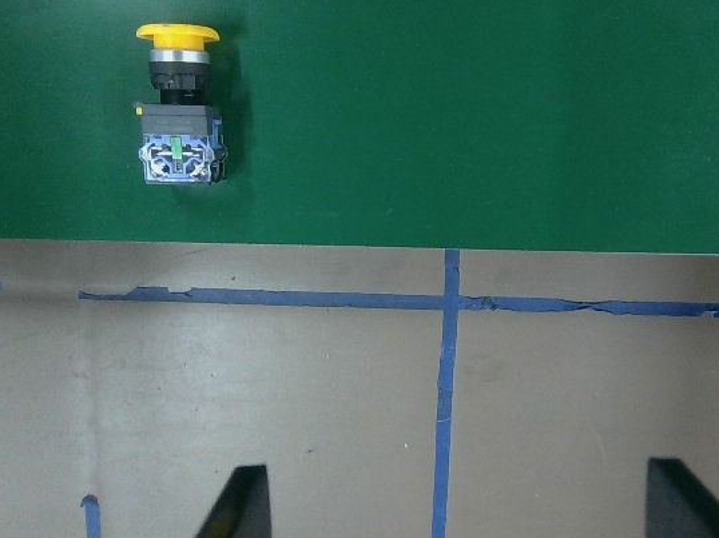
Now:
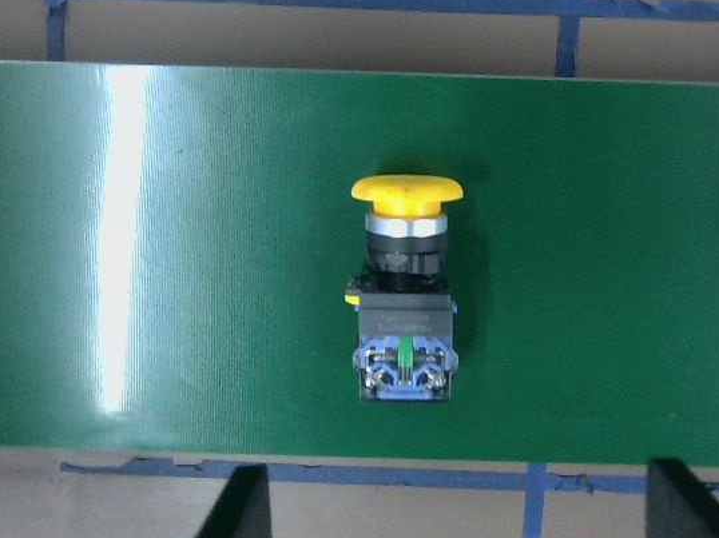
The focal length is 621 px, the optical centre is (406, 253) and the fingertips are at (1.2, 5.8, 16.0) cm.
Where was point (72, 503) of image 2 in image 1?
[88, 324]
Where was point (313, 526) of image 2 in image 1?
[280, 341]
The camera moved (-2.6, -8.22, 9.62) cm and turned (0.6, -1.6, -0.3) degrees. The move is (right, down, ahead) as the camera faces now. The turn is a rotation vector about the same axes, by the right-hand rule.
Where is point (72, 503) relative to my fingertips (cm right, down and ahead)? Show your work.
Same point in image 1: (88, 324)
Lens distortion: small
Corrected for the turn = (88, 324) rotated by (-0.6, 1.6, 0.3) degrees = (109, 328)
Parallax in y = 328 - 503 = -175 px
Pixels from centre = 328 - 253 = 75 px
Depth = (focal length × move down - pixels from centre × move ahead) / parallax = (621 × (-8.22) - 75 × 9.62) / (-175) = (-5104.62 - 721.5) / (-175) = -5826.12 / (-175) = 33.3 cm
Right of the camera ≈ -18.0 cm
Down from the camera ≈ 13.6 cm
From the fingertips = (right, down, depth) - fingertips = (-18.0, 13.6, 33.3) - (1.2, 5.8, 16.0) = (-19.2, 7.8, 17.3) cm
Is that point where the fingertips would close? no
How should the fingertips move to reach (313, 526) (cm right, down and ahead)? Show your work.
Same point in image 1: (280, 341)
Lens distortion: small
Corrected for the turn = (280, 341) rotated by (-0.6, 1.6, 0.3) degrees = (297, 347)
Parallax in y = 347 - 526 = -179 px
Pixels from centre = 347 - 253 = 94 px
Depth = (focal length × move down - pixels from centre × move ahead) / parallax = (621 × (-8.22) - 94 × 9.62) / (-179) = (-5104.62 - 904.28) / (-179) = -6008.9 / (-179) = 33.6 cm
Right of the camera = (x - centre x) × depth / focal length = (313 - 406) × 33.6 / 621 = -5.0 cm
Down from the camera = (y - centre y) × depth / focal length = (526 - 253) × 33.6 / 621 = 14.8 cm
From the fingertips = (right, down, depth) - fingertips = (-5.0, 14.8, 33.6) - (1.2, 5.8, 16.0) = (-6.2, 9.0, 17.6) cm
Is that point where the fingertips would close? no
